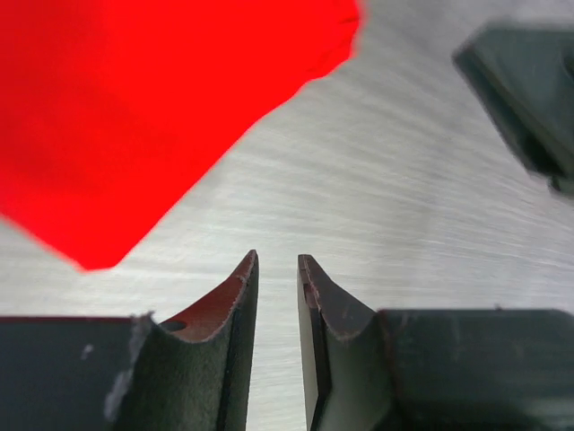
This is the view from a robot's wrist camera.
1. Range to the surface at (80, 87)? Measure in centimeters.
Roughly 17.4 cm.
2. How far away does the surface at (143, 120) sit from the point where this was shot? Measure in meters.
Somewhere near 0.193 m.
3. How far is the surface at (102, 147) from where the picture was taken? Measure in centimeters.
Approximately 18.8 cm.
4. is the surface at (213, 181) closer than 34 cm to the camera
yes
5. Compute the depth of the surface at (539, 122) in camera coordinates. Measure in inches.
About 6.0 in from the camera.
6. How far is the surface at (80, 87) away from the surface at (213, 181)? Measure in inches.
I get 3.4 in.
